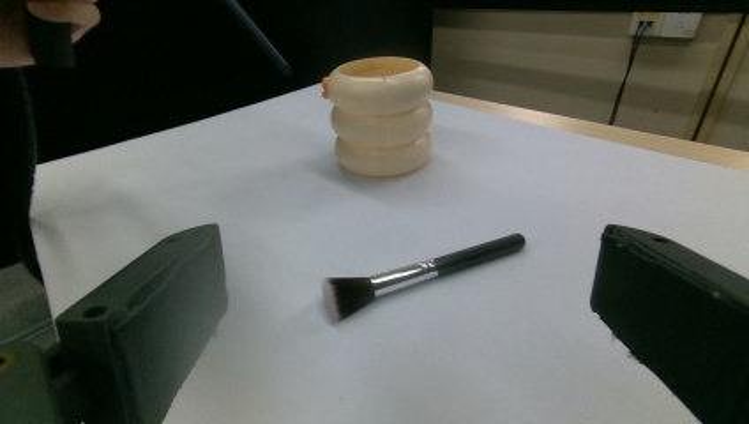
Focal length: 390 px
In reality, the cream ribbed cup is 10 centimetres wide.
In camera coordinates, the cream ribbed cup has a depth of 34 centimetres.
